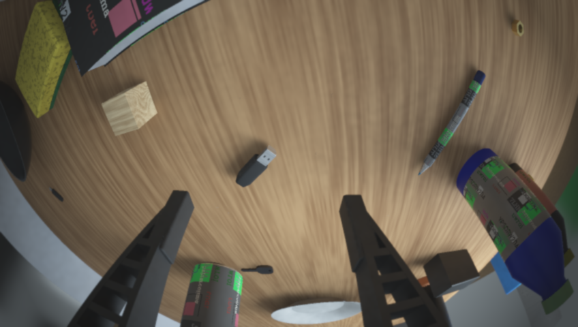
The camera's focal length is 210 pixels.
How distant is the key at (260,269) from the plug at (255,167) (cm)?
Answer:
17.4 centimeters
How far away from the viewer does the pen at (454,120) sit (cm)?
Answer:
It's about 12.9 centimeters away.
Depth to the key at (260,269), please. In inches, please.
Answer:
The depth is 10.0 inches.
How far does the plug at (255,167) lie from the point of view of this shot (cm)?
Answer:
The plug at (255,167) sits about 14.8 centimeters away.
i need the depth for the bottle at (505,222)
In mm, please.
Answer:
It's 103 millimeters away.
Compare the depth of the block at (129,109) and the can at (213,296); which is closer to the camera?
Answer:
Looks like the block.
